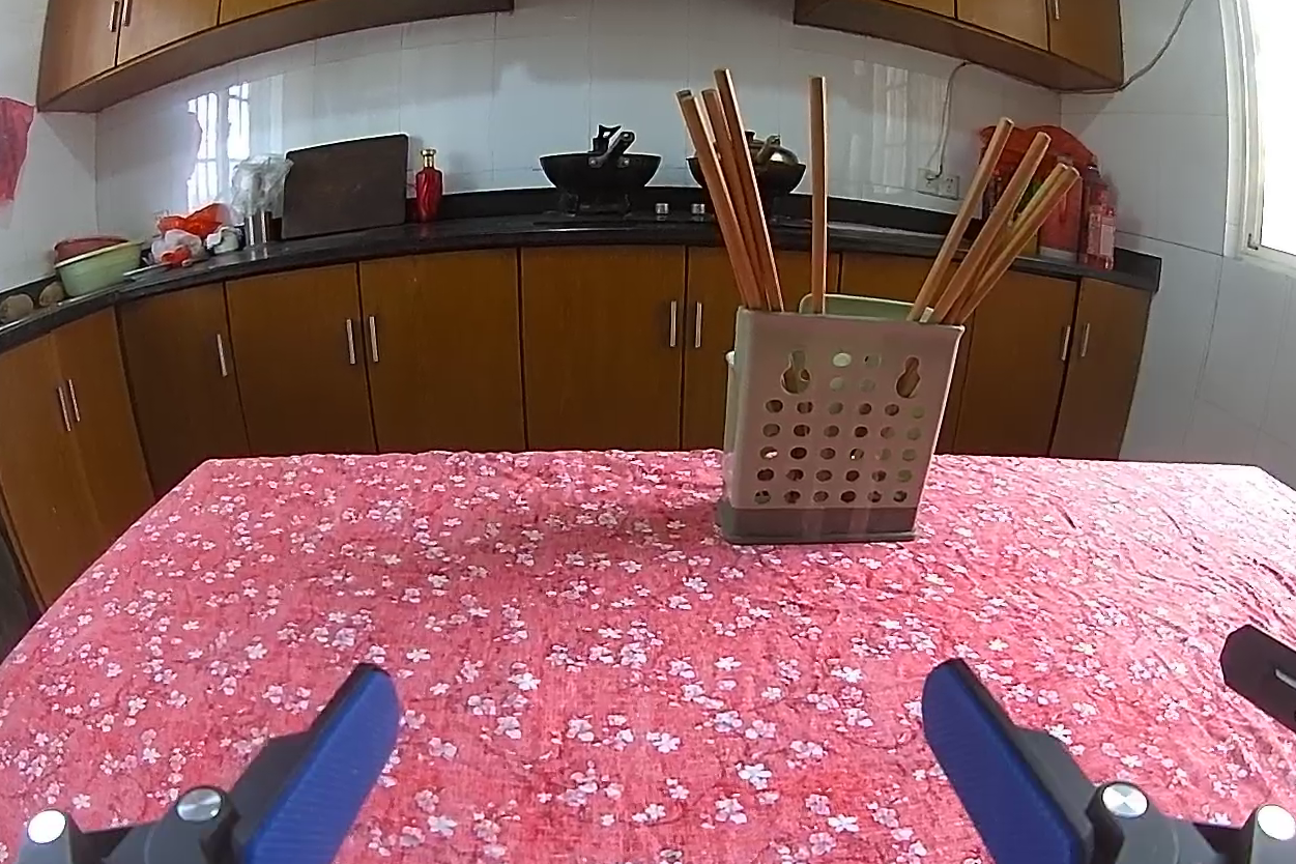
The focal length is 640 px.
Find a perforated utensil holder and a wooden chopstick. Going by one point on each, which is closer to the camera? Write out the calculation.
Perforated utensil holder: at (840, 399), depth ≈ 35.3 cm
Wooden chopstick: at (685, 95), depth ≈ 24.5 cm
Comparison: 24.5 < 35.3
Closer: wooden chopstick
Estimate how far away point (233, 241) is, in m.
1.594
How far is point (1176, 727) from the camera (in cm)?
22.9
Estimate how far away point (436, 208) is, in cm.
170.7
